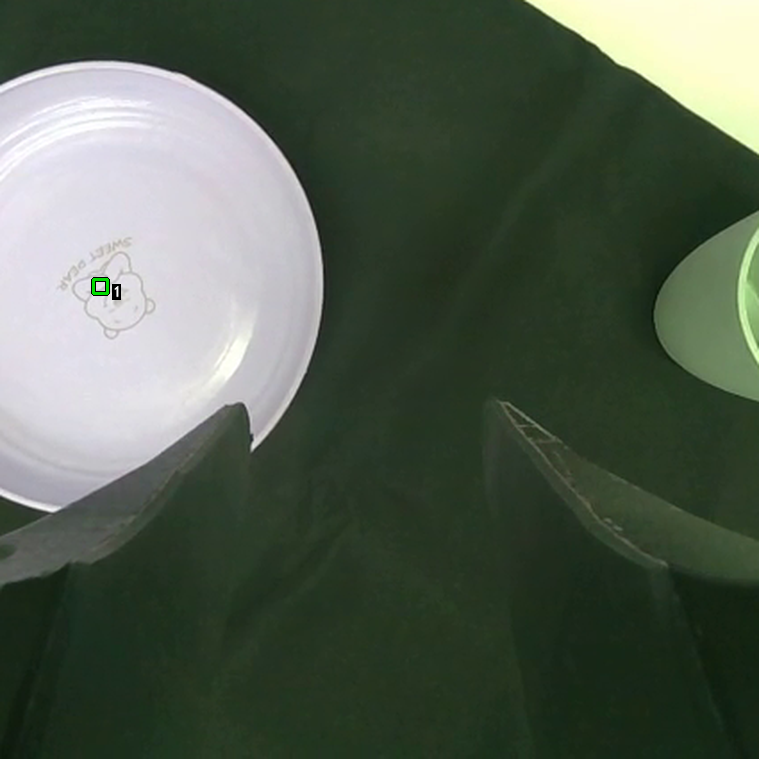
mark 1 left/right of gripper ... Left
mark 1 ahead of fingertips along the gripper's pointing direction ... 5.7 inches
